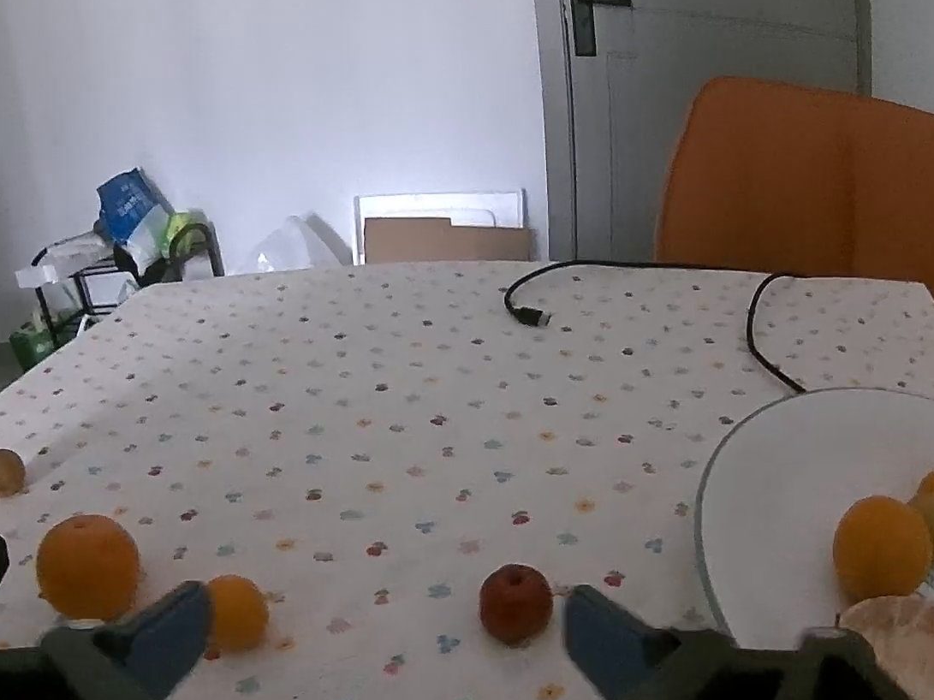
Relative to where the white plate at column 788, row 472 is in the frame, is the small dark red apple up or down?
down
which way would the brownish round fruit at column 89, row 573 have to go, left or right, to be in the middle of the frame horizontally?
right
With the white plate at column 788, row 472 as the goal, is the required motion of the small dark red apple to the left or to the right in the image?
right
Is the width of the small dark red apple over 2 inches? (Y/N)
N
